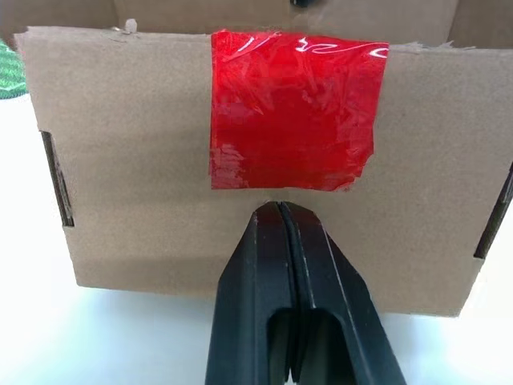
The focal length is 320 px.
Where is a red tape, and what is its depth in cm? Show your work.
Position in the image: (294, 95)
Edge pixels: (212, 109), (375, 112)
Size in the image = sqrt((375 - 212)^2 + (112 - 109)^2) = 163 px
Physical size ≈ 4.3 cm
Depth = focal length * physical size / size in the image = 320 * 4.3 / 163 = 8.4 cm
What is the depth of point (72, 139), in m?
0.090
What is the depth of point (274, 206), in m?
0.080
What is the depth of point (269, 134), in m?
0.086
